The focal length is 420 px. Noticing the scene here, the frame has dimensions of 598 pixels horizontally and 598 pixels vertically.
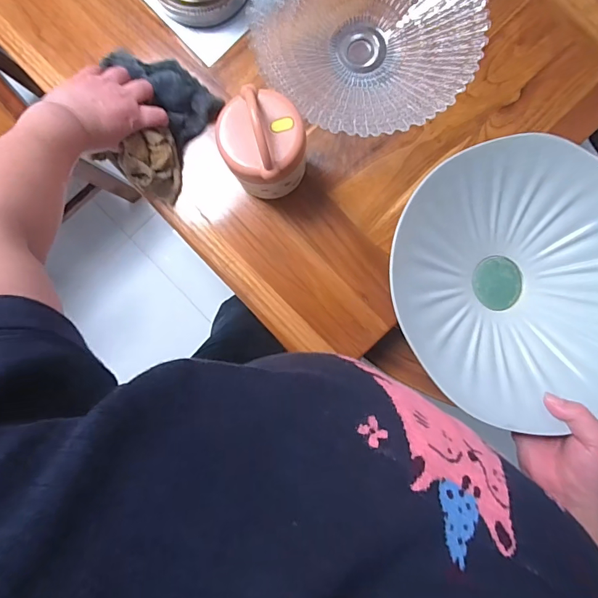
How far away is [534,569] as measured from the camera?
0.213 metres

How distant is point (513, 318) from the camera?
45.5 cm

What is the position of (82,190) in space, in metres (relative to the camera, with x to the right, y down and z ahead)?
(-0.582, -0.294, 1.107)

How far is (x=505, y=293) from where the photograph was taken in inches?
18.37

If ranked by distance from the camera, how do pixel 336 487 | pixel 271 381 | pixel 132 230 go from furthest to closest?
pixel 132 230 → pixel 271 381 → pixel 336 487

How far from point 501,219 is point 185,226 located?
1.263 ft

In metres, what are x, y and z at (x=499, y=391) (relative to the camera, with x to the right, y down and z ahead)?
(0.194, 0.088, 0.412)

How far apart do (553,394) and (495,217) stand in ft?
0.609

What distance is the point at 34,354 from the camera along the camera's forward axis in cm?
17.6

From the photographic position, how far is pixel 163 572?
13.2 cm

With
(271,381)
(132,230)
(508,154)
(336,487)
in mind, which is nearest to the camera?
(336,487)

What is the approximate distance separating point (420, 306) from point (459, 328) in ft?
0.203

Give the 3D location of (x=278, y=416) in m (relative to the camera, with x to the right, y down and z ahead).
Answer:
(-0.009, 0.053, 0.195)

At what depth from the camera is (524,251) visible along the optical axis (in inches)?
18.02

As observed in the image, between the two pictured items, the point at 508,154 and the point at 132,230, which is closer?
the point at 508,154

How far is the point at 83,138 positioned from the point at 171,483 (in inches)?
15.41

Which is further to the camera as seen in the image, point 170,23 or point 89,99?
point 170,23

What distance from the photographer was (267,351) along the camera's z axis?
2.068 feet

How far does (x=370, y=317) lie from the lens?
21.81 inches

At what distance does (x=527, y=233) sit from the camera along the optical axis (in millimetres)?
451

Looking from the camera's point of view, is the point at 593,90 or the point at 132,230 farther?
the point at 132,230

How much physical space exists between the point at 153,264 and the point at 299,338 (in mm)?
932

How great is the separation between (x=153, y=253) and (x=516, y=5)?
113.3cm
